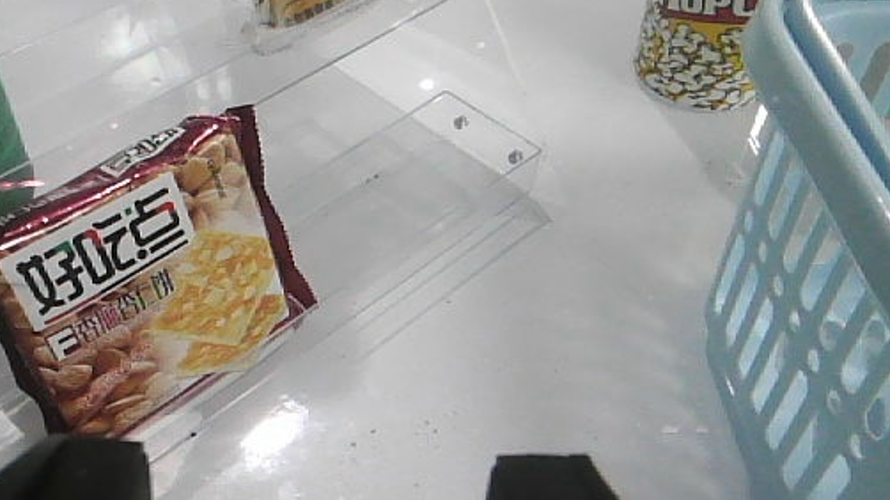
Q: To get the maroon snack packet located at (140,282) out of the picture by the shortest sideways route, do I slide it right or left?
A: left
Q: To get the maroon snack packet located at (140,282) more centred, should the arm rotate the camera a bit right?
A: no
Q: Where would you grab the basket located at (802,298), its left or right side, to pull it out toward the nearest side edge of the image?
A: right
